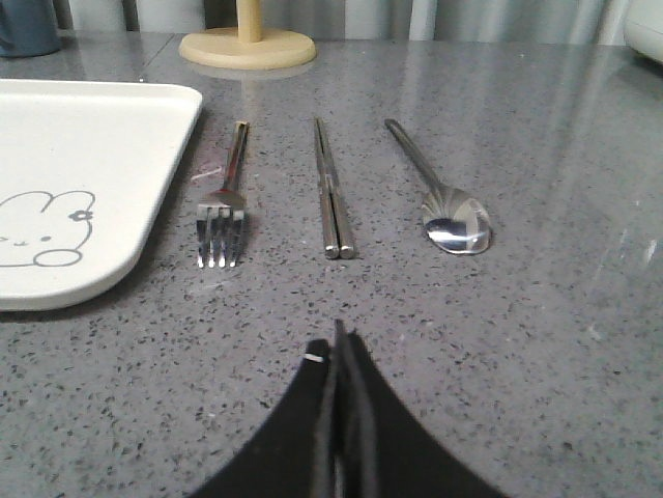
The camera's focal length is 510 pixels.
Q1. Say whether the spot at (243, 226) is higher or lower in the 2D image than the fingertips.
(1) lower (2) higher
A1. 2

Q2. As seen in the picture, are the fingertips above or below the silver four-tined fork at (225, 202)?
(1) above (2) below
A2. 2

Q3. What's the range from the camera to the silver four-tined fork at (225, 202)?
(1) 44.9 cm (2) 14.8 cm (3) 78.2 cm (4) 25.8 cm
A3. 4

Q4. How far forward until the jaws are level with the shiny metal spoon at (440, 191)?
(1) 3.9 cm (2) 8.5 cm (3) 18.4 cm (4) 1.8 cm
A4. 3

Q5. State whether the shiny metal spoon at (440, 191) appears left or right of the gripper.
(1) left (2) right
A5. 2

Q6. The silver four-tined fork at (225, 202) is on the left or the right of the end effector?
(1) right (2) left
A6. 2

